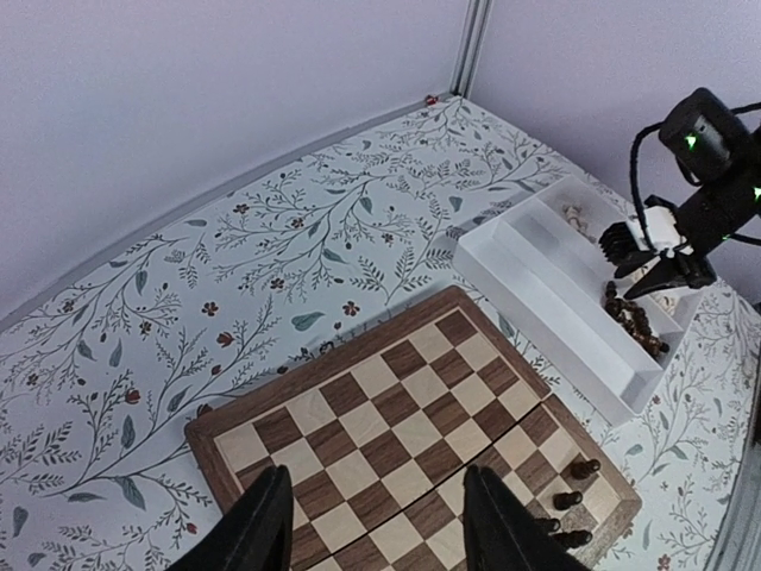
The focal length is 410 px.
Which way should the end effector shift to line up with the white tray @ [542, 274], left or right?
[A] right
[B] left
[A] right
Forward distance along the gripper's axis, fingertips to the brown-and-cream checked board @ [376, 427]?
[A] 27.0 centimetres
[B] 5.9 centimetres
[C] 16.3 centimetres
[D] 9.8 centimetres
[C] 16.3 centimetres
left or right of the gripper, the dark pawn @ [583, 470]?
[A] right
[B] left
[A] right
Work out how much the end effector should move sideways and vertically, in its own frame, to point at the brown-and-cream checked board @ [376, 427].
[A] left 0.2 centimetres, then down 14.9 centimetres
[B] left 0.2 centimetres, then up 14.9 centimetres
[A] left 0.2 centimetres, then down 14.9 centimetres
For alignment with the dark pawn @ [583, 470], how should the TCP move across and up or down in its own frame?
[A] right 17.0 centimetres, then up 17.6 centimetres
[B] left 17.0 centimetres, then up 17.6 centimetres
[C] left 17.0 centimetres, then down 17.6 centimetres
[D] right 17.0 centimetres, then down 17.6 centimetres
[D] right 17.0 centimetres, then down 17.6 centimetres
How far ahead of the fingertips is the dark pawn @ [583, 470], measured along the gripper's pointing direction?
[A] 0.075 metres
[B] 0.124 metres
[B] 0.124 metres
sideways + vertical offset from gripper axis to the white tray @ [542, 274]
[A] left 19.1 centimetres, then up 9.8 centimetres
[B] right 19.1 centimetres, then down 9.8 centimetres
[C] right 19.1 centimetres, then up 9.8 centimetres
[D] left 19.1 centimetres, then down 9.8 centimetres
[B] right 19.1 centimetres, then down 9.8 centimetres
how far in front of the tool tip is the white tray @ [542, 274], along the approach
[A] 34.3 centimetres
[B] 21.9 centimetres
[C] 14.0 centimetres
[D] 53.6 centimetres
[A] 34.3 centimetres
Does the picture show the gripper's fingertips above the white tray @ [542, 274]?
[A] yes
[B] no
[B] no
